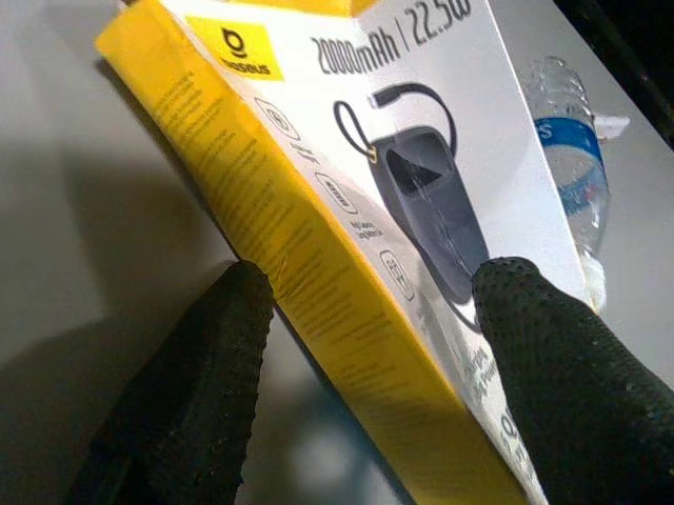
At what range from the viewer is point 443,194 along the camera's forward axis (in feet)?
0.527

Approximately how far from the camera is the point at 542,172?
0.154 metres

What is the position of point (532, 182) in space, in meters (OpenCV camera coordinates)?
(0.071, -0.025, 0.155)

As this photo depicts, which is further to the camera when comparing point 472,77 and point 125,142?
point 472,77

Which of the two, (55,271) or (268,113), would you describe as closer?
(55,271)

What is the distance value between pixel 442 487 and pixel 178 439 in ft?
0.236

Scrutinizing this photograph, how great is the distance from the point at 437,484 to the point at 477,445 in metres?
0.017

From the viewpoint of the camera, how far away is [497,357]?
8.8 cm

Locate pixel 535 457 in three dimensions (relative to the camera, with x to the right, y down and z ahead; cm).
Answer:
(3.4, 3.5, 7.2)

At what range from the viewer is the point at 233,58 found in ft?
0.371

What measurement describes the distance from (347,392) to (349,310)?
0.94 inches

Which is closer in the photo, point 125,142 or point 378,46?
point 125,142

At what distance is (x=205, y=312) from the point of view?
0.076m

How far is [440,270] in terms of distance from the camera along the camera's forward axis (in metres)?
0.151

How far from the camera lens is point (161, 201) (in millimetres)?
95

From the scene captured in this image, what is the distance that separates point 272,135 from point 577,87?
0.192m

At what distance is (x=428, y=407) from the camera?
0.095 meters

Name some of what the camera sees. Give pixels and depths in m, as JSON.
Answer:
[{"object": "yellow box", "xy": [348, 253], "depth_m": 0.094}]
